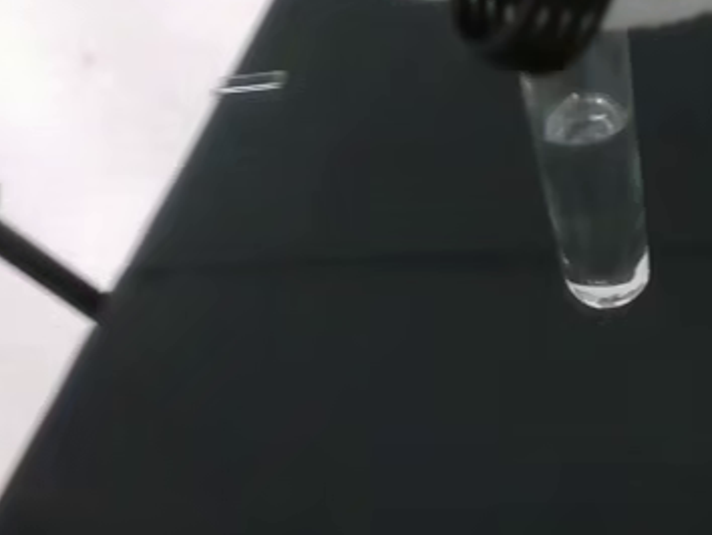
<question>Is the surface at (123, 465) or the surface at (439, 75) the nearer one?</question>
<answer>The surface at (123, 465)</answer>
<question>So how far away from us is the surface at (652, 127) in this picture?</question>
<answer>Around 66.8 cm</answer>
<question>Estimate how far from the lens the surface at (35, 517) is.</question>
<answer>Around 56.5 cm</answer>
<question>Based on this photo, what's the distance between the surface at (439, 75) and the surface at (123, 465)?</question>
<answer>Around 32.9 cm</answer>
